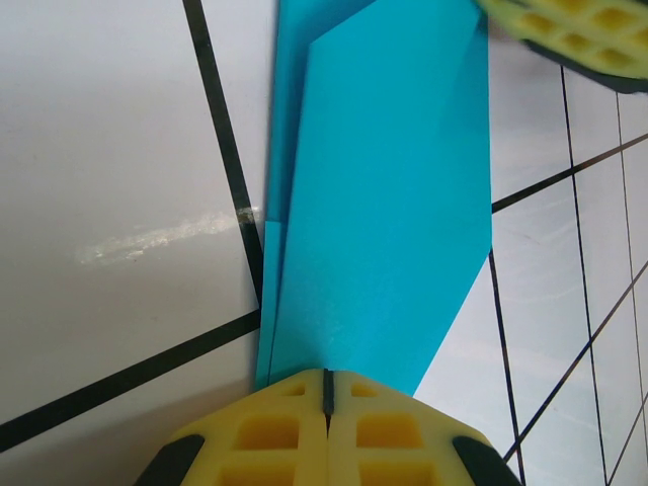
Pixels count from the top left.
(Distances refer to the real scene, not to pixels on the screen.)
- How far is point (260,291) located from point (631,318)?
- 319 mm
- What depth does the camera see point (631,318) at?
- 292 mm
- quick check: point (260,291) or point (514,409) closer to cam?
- point (260,291)
